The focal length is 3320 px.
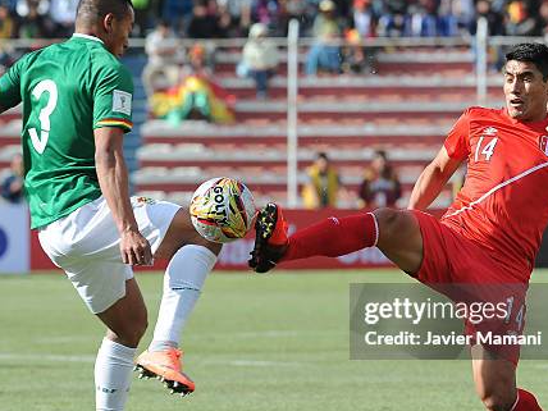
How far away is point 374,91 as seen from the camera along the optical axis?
207 ft

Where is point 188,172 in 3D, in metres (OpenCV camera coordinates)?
(-1.57, -0.61, 61.10)

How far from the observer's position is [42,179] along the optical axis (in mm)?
15370

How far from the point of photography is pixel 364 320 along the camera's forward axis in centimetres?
3646

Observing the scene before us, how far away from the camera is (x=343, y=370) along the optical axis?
27.5 m

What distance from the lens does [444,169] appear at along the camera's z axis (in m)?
16.7

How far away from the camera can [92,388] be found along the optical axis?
80.9ft

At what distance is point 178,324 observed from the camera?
14936 millimetres

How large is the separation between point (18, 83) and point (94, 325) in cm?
2062

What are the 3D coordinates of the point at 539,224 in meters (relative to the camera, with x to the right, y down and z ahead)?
(1.29, 0.09, 16.11)

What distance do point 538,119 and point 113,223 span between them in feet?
8.09

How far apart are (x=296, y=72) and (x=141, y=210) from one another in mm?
45543

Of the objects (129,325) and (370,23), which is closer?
(129,325)

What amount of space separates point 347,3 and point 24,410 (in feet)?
139

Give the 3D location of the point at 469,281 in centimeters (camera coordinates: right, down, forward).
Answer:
(93, 36, 1579)

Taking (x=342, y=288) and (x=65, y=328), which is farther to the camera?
(x=342, y=288)

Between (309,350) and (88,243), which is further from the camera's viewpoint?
(309,350)

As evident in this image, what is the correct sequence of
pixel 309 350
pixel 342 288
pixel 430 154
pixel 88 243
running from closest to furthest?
1. pixel 88 243
2. pixel 309 350
3. pixel 342 288
4. pixel 430 154

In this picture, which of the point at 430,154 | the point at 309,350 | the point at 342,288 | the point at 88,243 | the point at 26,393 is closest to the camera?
the point at 88,243

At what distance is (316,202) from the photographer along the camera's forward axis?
185 ft

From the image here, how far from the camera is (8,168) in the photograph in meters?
61.8

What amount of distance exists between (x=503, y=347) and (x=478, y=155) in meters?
1.10

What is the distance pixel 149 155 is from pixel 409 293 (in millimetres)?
20732
